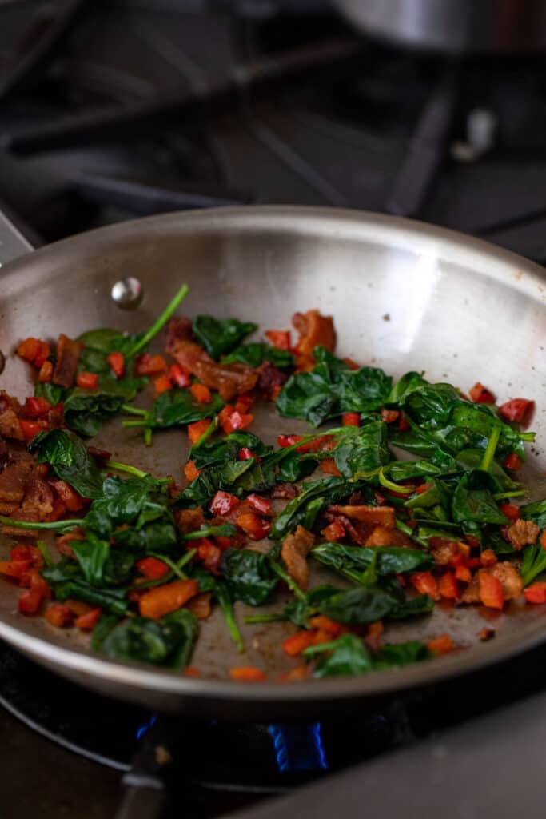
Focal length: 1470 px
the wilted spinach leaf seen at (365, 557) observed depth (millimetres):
593
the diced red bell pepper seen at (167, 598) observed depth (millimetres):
574
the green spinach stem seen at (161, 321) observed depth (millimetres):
715
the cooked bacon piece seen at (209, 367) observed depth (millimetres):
694
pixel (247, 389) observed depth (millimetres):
692
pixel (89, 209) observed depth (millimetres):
858
